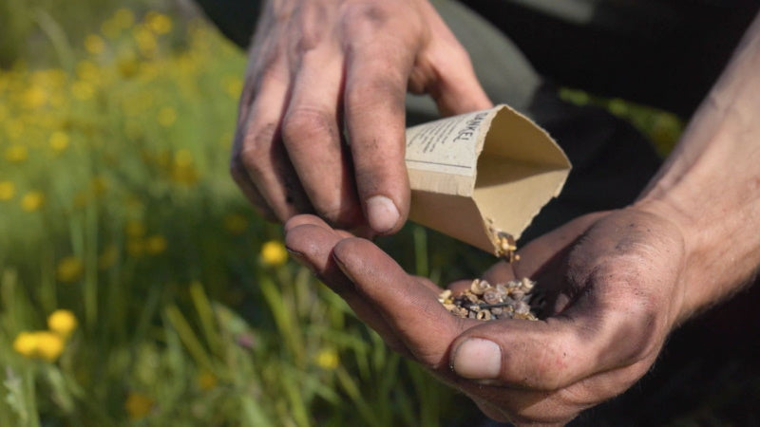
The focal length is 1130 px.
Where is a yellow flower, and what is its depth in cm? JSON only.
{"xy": [39, 344], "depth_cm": 50.6}
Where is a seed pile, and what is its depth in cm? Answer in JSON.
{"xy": [491, 301], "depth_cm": 48.6}
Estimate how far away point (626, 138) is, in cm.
65.7
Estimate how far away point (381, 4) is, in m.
0.505
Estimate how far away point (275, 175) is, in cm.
49.9
